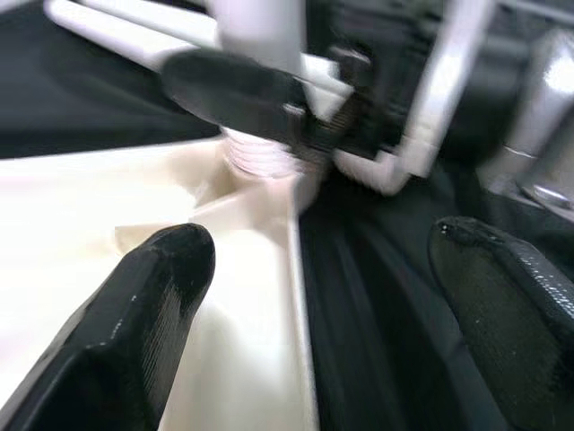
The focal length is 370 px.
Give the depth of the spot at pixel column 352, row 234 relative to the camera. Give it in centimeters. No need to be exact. Around 23 cm
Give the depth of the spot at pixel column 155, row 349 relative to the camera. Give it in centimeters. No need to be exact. Around 6 cm
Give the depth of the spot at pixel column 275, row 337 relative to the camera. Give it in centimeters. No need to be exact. Around 18 cm
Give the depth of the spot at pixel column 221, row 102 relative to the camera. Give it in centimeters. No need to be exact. Around 13 cm
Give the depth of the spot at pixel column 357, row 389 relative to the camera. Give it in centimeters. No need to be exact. Around 18 cm
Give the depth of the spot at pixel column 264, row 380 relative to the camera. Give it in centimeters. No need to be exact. Around 16 cm
